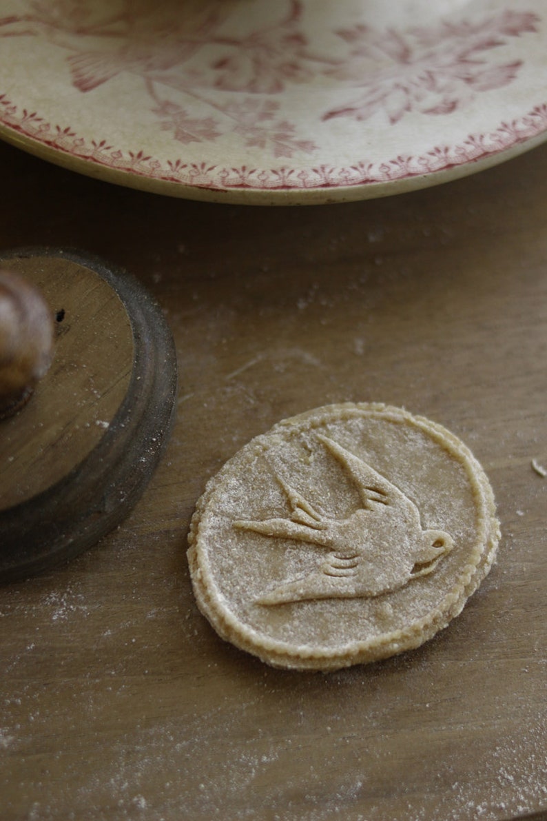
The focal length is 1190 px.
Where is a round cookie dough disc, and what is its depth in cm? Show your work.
Pixel: (343, 536)
Edges: (195, 588), (488, 484)
Size in the image = √((488 − 195)² + (588 − 484)²) = 311 px
Real size ≈ 7.2 cm
Depth = focal length × real size ÷ size in the image = 1190 × 7.2 ÷ 311 = 27.5 cm
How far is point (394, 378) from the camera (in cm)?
31.0
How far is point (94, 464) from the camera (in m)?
0.268
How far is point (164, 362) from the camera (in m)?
0.290
